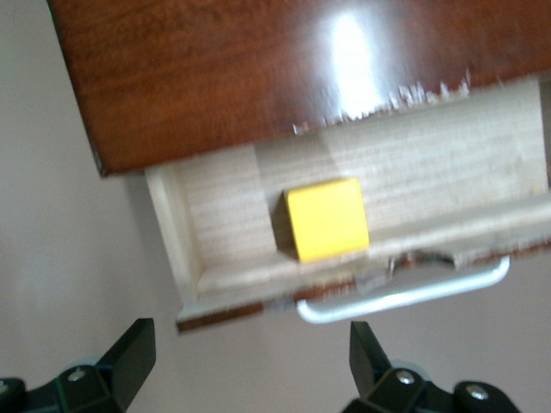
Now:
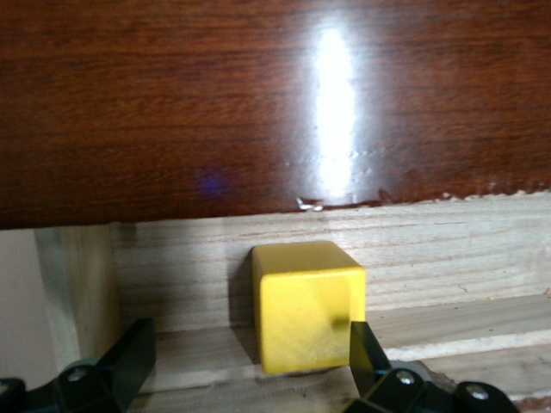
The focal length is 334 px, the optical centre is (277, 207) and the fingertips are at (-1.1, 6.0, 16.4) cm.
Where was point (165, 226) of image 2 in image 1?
[221, 182]
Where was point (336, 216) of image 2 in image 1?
[340, 156]
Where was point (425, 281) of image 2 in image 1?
[421, 196]
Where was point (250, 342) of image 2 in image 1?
[292, 253]
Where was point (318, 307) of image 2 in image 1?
[329, 212]
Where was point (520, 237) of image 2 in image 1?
[495, 148]
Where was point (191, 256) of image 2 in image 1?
[242, 201]
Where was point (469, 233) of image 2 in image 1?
[450, 152]
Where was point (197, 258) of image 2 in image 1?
[246, 202]
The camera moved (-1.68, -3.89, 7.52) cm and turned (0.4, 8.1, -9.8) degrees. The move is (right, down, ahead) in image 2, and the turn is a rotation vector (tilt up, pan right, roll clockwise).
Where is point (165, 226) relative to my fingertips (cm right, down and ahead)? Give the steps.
In image 1: (221, 182)
Lens distortion: small
Without the rotation = (221, 182) rotated by (-0.4, -8.1, 9.8) degrees = (176, 170)
Shift in y = 170 - 226 = -56 px
Pixels from centre = 170 - 207 = -37 px
Depth = (focal length · move down - pixels from centre · move ahead) / shift = (334 · (-3.89) - (-37) · 7.52) / (-56) = (-1299.26 - (-278.24)) / (-56) = -1021.02 / (-56) = 18.2 cm
Right of the camera = (x - centre x) · depth / focal length = (165 - 277) · 18.2 / 334 = -6.1 cm
Down from the camera = (y - centre y) · depth / focal length = (226 - 207) · 18.2 / 334 = 1.0 cm
From the fingertips = (right, down, depth) - fingertips = (-6.1, 1.0, 18.2) - (-1.1, 6.0, 16.4) = (-5.0, -5.0, 1.8) cm
If I closed now, would that point be between the fingertips? no
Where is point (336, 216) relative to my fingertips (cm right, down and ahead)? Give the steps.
In image 1: (340, 156)
Lens distortion: small
Without the rotation = (340, 156) rotated by (-0.4, -8.1, 9.8) degrees = (300, 167)
Shift in y = 167 - 216 = -49 px
Pixels from centre = 167 - 207 = -40 px
Depth = (focal length · move down - pixels from centre · move ahead) / shift = (334 · (-3.89) - (-40) · 7.52) / (-49) = (-1299.26 - (-300.8)) / (-49) = -998.46 / (-49) = 20.4 cm
Right of the camera = (x - centre x) · depth / focal length = (336 - 277) · 20.4 / 334 = 3.6 cm
Down from the camera = (y - centre y) · depth / focal length = (216 - 207) · 20.4 / 334 = 0.5 cm
From the fingertips = (right, down, depth) - fingertips = (3.6, 0.5, 20.4) - (-1.1, 6.0, 16.4) = (4.7, -5.5, 4.0) cm
If I closed now, would that point be between the fingertips? no
